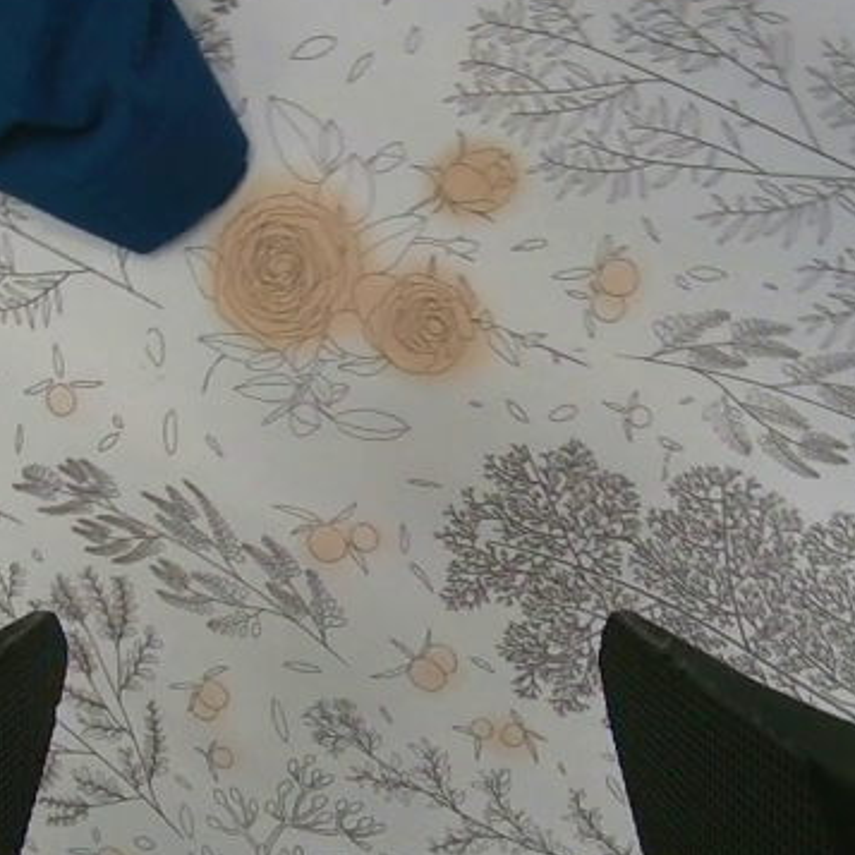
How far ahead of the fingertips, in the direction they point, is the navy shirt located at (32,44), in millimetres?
149 mm.
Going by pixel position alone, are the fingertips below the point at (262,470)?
Yes.
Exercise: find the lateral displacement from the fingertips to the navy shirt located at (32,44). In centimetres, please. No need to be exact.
7 cm to the left.
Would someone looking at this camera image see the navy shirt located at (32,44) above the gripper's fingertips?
Yes.
